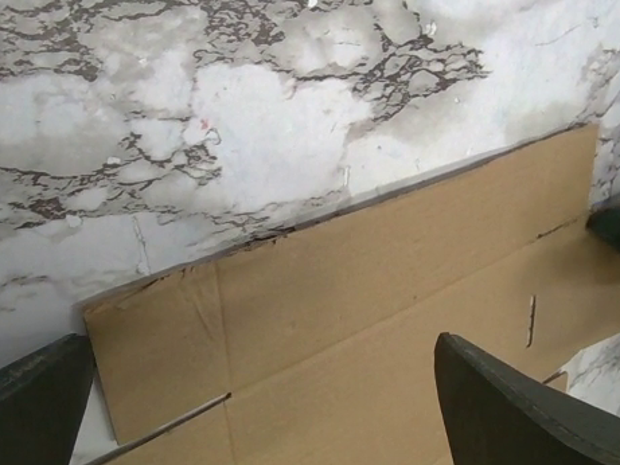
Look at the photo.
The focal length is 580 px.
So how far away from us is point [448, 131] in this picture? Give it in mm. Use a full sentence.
Point [448, 131] is at a depth of 224mm.
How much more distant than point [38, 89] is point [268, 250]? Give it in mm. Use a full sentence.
From the camera, point [268, 250] is more distant than point [38, 89] by 50mm.
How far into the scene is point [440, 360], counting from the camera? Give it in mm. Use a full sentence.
Point [440, 360] lies at roughly 142mm from the camera.
